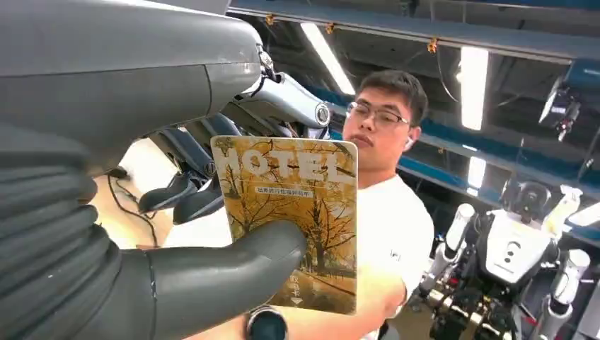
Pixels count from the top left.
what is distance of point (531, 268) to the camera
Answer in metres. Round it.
Approximately 1.8 m.
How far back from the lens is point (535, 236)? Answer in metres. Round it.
It's about 1.8 m away.
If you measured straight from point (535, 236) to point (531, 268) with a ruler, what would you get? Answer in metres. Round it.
0.2 m or so.
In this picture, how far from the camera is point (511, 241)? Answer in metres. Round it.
Estimated at 1.9 m.
